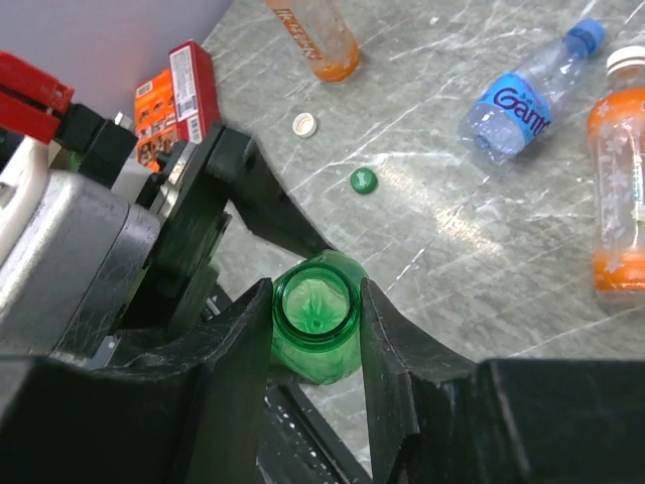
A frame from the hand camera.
For the longest reach from an image edge to the orange drink bottle at (617,118), should the arm enter from the left or right edge?
Left.
Suppose a light puff of air blows the green cap at (364,180) slightly toward the camera's right. Do the green cap at (364,180) and the orange drink bottle at (617,118) end up closer together or further apart?
Closer together.
